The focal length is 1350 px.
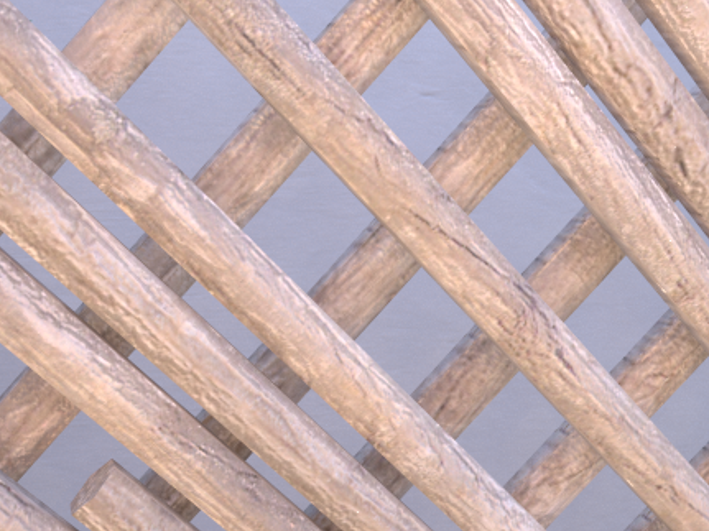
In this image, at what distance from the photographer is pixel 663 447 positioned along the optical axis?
71 centimetres

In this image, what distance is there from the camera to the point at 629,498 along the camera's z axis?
226cm

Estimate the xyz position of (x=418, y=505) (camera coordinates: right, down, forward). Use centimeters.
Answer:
(10, 38, 221)

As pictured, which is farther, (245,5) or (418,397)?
(418,397)

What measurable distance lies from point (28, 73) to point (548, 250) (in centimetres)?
28

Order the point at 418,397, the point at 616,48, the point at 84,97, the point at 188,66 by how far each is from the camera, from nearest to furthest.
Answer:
the point at 84,97
the point at 616,48
the point at 418,397
the point at 188,66

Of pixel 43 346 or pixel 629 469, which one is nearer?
pixel 43 346

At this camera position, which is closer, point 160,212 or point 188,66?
point 160,212

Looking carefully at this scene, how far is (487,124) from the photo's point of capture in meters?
0.72

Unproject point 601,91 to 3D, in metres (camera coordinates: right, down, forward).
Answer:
(0.12, -0.08, 0.68)

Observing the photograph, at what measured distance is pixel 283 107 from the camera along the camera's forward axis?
642 mm

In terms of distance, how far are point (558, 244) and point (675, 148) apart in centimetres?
9

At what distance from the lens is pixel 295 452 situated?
0.66 m

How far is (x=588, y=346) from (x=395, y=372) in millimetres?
315

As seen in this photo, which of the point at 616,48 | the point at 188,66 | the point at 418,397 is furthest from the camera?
the point at 188,66

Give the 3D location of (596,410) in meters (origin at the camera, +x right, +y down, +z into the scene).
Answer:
(0.12, 0.07, 0.69)

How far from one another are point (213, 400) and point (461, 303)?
128 mm

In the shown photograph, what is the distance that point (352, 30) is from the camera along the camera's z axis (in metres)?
0.70

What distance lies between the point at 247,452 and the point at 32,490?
1.50 m

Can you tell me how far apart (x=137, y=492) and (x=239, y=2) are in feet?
0.71

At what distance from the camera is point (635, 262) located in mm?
703

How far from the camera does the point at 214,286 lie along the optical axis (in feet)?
2.11

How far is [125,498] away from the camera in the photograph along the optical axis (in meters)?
0.64
